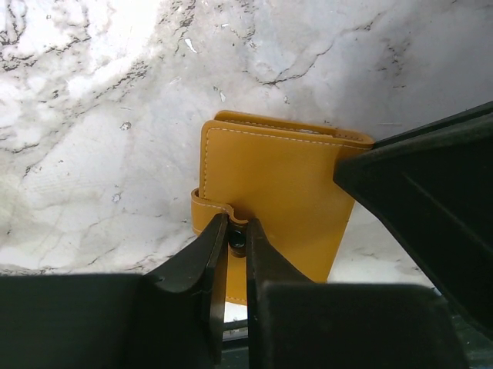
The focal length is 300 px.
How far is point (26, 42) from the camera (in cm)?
13.4
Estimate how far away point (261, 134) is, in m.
0.130
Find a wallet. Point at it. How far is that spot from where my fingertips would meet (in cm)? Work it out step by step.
Where the fingertips would meet: pixel (235, 226), depth: about 14.9 cm
Wallet: pixel (285, 199), depth: about 14.5 cm
Forward = object depth - fingertip depth = 14.5 - 14.9 = -0.4 cm
Right of the fingertips: about 2.4 cm
Down from the fingertips: about -1.3 cm
Total distance = sqrt(forward^2 + right^2 + down^2) = sqrt((-0.4)^2 + 2.4^2 + (-1.3)^2) = 2.8 cm
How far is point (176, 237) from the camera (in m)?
0.181
